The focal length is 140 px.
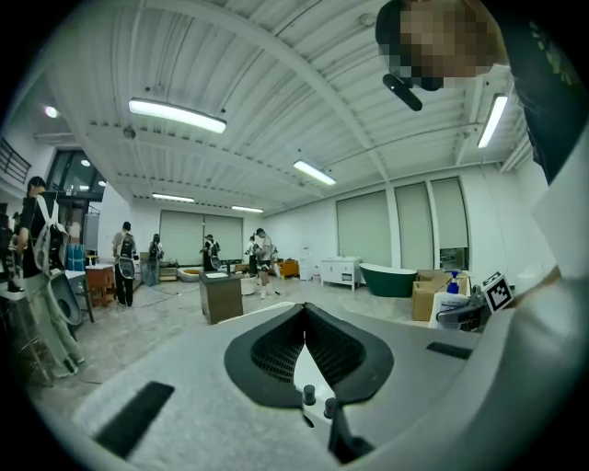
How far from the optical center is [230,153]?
2191 mm

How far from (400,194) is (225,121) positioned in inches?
150.20

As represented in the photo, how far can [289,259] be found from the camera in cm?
512.8

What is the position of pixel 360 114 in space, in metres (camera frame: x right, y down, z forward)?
(0.854, -1.652, 1.450)

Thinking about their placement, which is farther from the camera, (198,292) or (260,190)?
(260,190)

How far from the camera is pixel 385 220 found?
322.0cm

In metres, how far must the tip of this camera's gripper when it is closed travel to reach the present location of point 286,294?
3.29

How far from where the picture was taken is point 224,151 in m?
2.11

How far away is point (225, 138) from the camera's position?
183.3 centimetres

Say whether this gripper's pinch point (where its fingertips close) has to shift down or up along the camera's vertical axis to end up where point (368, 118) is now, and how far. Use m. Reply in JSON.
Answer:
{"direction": "up", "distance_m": 1.706}

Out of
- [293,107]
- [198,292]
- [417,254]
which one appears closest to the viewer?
[293,107]

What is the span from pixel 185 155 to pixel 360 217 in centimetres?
434.6

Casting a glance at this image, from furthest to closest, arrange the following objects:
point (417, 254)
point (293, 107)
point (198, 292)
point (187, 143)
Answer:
point (198, 292) → point (417, 254) → point (187, 143) → point (293, 107)

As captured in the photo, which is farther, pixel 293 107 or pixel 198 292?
pixel 198 292

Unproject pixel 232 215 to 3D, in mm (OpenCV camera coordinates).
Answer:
(-2922, -866, 5845)

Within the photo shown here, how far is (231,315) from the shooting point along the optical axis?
1.64 metres

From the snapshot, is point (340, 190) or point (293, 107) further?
point (340, 190)

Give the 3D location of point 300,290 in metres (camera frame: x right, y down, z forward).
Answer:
(0.069, 1.417, 3.414)

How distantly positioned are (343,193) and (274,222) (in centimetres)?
321.0

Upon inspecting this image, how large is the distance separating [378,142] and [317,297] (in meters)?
3.26

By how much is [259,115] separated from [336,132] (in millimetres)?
1165

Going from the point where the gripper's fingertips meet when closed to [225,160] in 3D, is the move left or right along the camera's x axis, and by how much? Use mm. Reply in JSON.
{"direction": "left", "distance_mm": 1292}

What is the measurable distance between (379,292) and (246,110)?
3928 mm

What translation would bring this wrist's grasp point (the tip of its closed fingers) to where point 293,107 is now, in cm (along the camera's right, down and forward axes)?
(-6.7, -167.1, 127.7)

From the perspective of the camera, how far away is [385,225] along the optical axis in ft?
10.55

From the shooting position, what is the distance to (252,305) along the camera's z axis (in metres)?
2.46

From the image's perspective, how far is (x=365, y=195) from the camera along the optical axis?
356.2 cm
